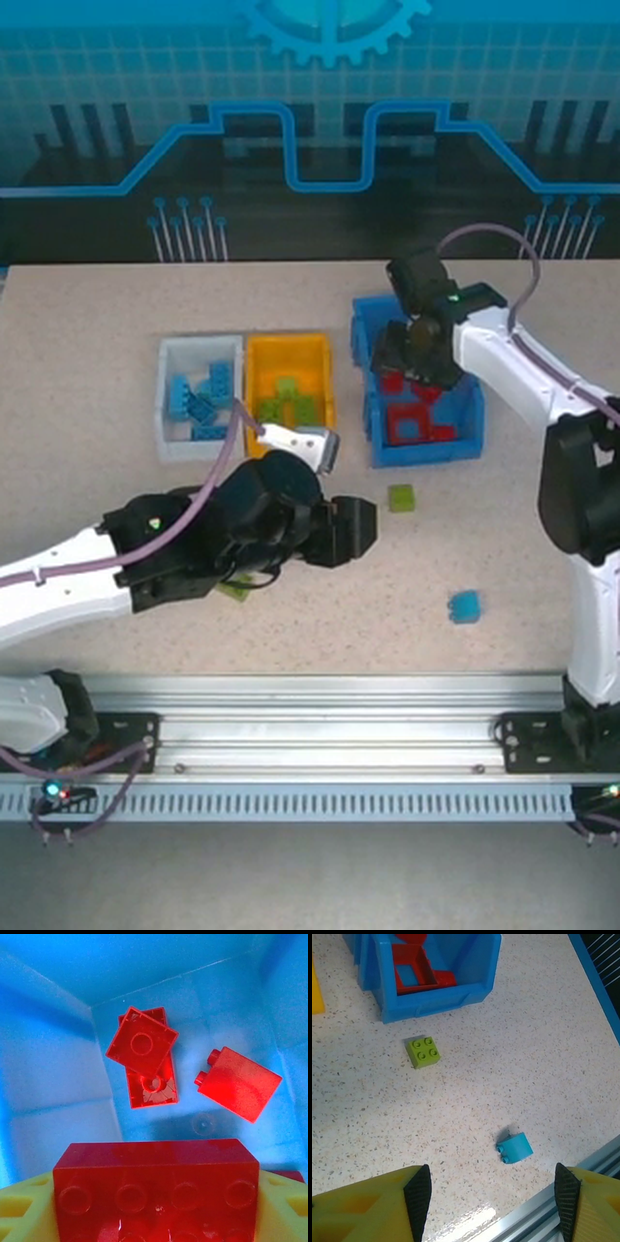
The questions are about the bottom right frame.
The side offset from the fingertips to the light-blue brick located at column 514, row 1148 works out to 2.8 centimetres to the right.
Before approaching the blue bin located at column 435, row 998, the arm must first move 7.1 centimetres to the left and 3.2 centimetres up.
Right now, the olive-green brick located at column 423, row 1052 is 24.8 centimetres from the gripper tips.
